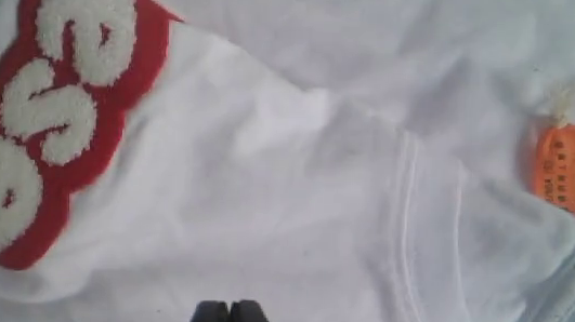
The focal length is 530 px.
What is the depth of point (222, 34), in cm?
23.6
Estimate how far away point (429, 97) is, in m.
0.225
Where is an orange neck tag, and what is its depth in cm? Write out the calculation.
Position in the image: (554, 165)
Edge pixels: (553, 126), (553, 204)
Size in pixels = 204 - 126 = 78 px
Physical size ~ 3.1 cm
Distance from the camera = focal length * physical size / size in pixels = 530 * 3.1 / 78 = 21.1 cm
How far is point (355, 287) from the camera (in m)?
0.234
